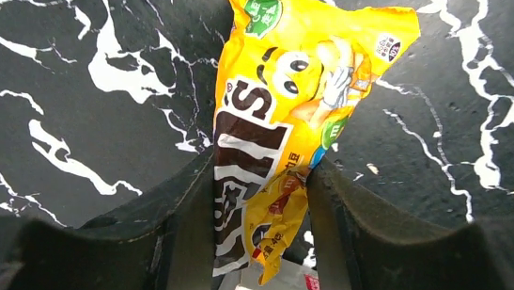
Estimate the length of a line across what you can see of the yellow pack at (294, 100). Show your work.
Real size ~ 9.3 cm
Edge pixels: (252, 257), (322, 1)
Apparent size = sqrt((322 - 252)**2 + (257 - 1)**2) = 265 px
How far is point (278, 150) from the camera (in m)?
0.117
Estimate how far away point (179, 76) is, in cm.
17.3
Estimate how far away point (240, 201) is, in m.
0.125
